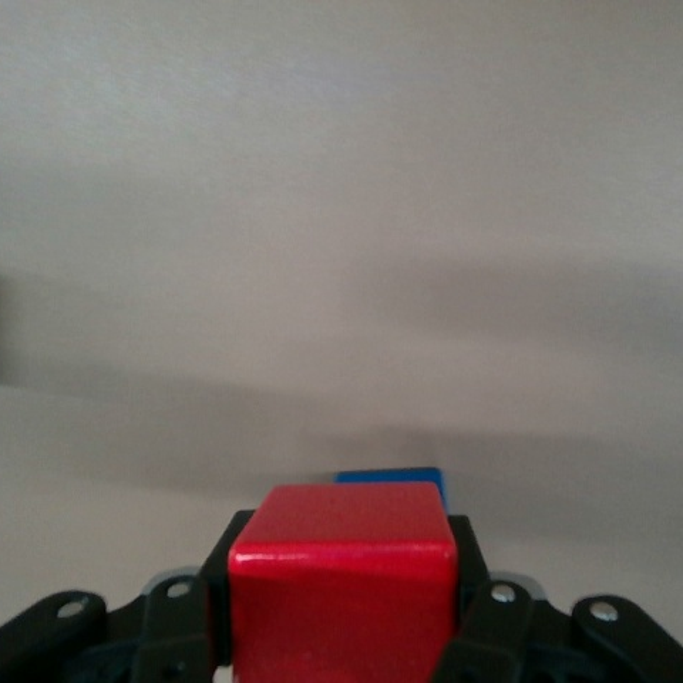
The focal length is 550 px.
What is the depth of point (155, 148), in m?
0.219
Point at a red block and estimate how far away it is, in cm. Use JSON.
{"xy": [343, 569], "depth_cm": 12.5}
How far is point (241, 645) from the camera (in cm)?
12.5
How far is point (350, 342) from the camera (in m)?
0.237
